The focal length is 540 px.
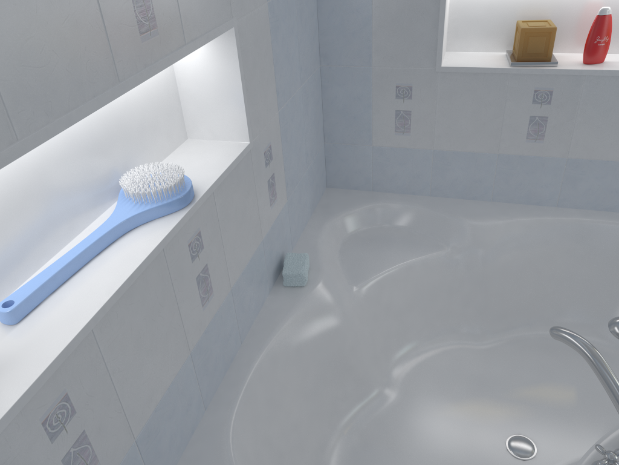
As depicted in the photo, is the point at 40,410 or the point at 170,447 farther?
the point at 170,447

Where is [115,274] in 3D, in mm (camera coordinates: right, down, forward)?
(-378, 82, 1042)

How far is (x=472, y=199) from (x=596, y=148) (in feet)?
1.63

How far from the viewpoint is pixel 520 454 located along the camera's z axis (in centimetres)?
174

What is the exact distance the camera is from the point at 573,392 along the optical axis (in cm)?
193

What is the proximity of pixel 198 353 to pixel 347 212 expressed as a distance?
1.08m

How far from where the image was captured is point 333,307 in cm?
186

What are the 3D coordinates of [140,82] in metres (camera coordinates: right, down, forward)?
(-0.32, -0.28, 1.00)

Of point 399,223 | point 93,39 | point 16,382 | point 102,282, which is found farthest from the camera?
point 399,223

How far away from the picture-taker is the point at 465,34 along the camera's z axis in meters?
2.10

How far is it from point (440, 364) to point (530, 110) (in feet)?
3.34

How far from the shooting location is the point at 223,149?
4.92 ft

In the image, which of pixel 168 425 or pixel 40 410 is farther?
pixel 168 425

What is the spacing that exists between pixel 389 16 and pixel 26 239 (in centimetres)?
149

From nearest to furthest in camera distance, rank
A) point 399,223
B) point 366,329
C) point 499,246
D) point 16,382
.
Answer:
point 16,382 < point 366,329 < point 499,246 < point 399,223

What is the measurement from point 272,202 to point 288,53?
1.62 ft

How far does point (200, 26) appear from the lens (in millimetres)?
1203

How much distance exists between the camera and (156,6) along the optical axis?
3.39 ft

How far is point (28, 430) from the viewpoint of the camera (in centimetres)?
83

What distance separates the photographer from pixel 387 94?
6.98ft

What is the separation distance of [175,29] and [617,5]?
164 cm

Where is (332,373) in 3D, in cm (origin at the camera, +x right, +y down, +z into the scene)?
(8, 48, 184)

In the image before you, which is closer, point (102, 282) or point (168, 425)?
point (102, 282)
